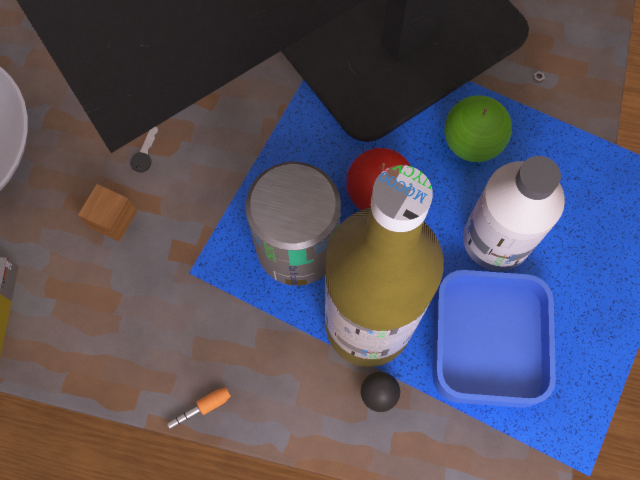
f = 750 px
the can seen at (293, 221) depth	57.5 centimetres
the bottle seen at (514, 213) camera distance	57.2 centimetres
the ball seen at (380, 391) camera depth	61.0 centimetres
